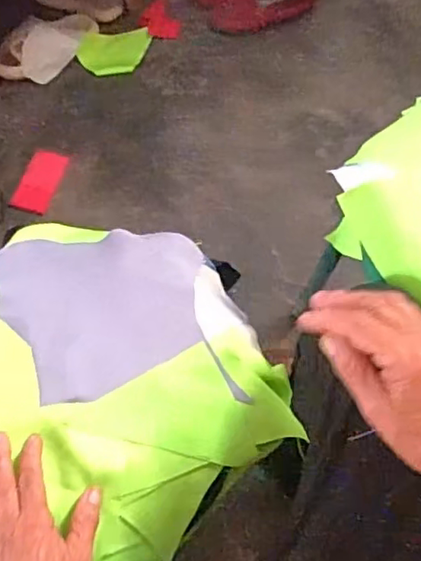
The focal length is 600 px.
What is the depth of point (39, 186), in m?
1.152
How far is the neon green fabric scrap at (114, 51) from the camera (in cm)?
125.7
